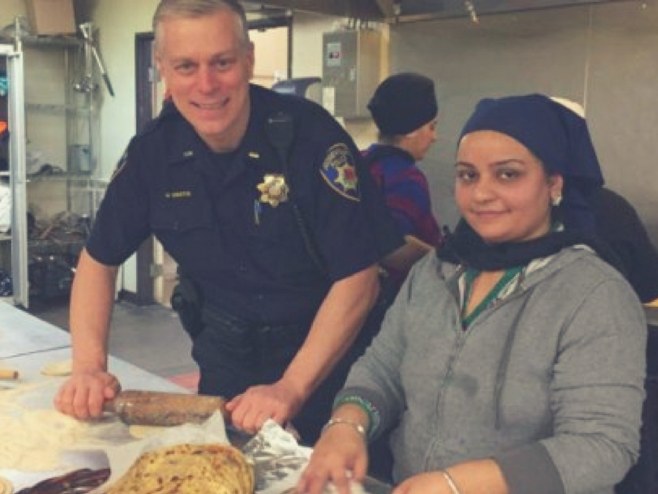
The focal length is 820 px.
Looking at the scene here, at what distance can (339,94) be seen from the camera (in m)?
4.01

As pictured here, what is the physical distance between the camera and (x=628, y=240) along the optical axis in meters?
2.36

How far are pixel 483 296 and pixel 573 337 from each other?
0.20m

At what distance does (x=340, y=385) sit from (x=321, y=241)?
15.5 inches

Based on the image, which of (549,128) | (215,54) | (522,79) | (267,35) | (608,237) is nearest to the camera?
(549,128)

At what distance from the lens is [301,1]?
11.3 feet

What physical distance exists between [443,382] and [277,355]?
662mm

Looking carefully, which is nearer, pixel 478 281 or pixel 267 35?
pixel 478 281

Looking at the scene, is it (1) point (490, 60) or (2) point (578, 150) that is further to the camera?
(1) point (490, 60)

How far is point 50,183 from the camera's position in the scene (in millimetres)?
6811

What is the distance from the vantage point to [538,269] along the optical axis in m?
1.36

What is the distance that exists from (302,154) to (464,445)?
798 mm

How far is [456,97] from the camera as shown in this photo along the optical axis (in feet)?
11.8

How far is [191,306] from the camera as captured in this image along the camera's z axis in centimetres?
206

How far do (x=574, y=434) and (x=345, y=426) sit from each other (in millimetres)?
383

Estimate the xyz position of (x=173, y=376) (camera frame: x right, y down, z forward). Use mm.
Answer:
(-900, 748, 4750)

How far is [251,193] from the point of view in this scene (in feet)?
6.24

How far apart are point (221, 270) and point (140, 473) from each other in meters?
0.72

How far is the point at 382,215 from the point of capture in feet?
6.33

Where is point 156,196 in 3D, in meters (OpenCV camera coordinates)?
(-0.41, -0.12, 1.97)

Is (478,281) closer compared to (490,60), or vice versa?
(478,281)

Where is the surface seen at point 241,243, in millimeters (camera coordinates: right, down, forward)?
(-204, -8, 1919)

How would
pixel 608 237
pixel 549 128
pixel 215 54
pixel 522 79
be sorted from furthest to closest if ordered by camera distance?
1. pixel 522 79
2. pixel 608 237
3. pixel 215 54
4. pixel 549 128
